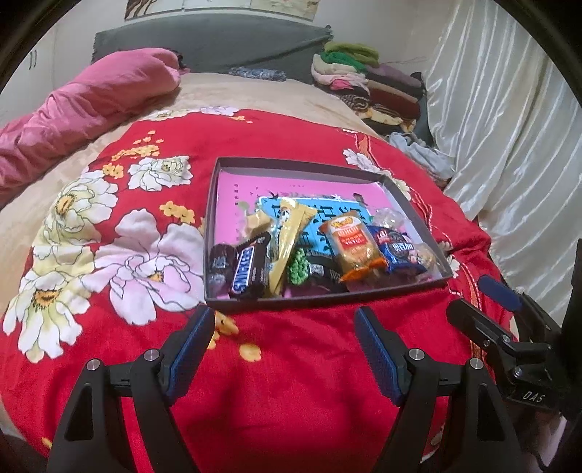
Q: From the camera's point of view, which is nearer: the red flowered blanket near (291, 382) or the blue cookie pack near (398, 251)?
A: The red flowered blanket is closer to the camera.
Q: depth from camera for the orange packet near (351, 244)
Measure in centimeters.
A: 22 centimeters, roughly.
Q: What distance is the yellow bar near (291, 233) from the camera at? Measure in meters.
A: 0.21 meters, roughly.
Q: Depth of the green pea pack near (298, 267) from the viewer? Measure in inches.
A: The depth is 8 inches.
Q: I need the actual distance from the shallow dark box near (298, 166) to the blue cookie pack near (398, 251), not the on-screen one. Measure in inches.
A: Estimated: 8 inches.
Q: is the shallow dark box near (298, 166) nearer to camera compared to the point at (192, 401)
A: nope
